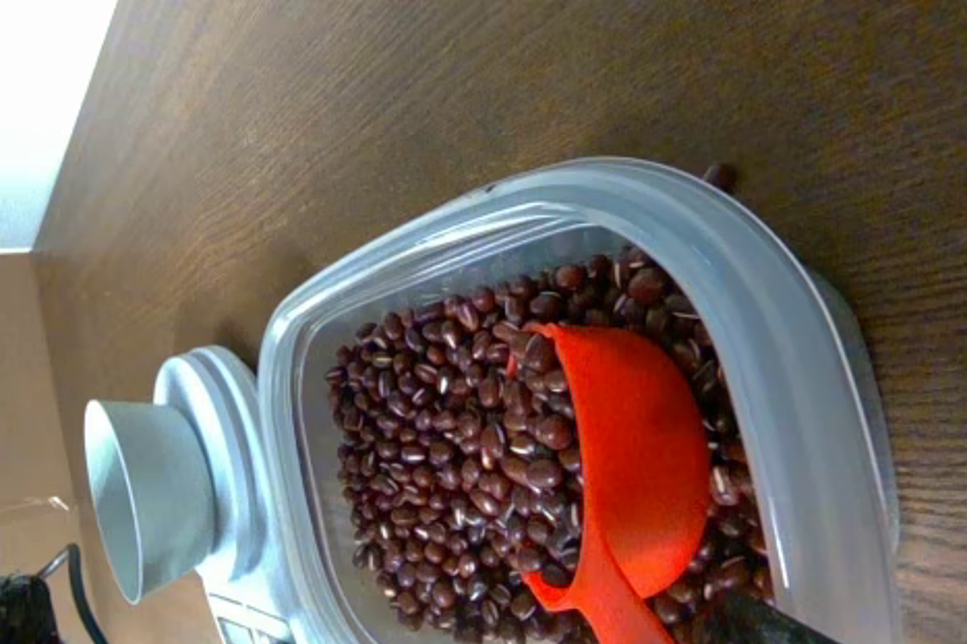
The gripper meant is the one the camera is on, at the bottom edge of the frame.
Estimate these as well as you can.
**if the hand moves 70 millimeters straight ahead, does it still fall short of the scoop at (638, 421)**
no

**My camera shows the scoop at (638, 421); should I move up or down in this frame to point straight at it?**
up

**Whether the scoop at (638, 421) is to the gripper's right.**
yes

